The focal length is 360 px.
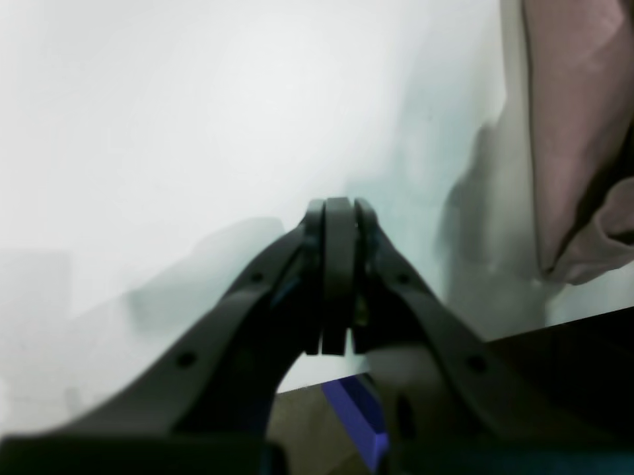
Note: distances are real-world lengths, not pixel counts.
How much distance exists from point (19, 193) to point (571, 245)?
0.929 feet

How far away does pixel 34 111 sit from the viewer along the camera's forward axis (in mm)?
133

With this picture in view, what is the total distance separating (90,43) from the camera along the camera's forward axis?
13.3cm

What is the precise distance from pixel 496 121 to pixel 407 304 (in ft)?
0.547

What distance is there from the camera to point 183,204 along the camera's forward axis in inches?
6.11

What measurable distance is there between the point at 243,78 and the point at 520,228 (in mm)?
185

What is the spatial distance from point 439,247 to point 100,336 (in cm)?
17.3

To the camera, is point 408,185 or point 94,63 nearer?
point 94,63

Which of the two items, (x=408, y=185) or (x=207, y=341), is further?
(x=408, y=185)

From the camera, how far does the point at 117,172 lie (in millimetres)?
145

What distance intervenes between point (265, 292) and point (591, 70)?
219mm

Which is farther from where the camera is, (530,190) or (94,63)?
(530,190)

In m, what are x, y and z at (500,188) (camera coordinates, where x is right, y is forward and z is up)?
(0.110, 0.209, 0.030)

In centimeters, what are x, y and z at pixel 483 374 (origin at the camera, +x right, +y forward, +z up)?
(2.9, 6.0, -2.4)

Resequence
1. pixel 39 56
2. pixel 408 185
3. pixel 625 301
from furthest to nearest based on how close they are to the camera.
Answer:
pixel 625 301 → pixel 408 185 → pixel 39 56

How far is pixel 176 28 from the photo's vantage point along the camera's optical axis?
0.460ft

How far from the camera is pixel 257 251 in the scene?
6.69 inches

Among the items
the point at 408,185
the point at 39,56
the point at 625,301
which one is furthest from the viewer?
the point at 625,301

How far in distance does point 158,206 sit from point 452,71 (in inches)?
6.15

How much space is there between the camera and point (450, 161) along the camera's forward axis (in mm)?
193

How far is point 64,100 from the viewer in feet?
0.443

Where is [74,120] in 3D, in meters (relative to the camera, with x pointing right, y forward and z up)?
(-0.089, 0.137, 0.043)

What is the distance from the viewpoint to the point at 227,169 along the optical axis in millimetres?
158
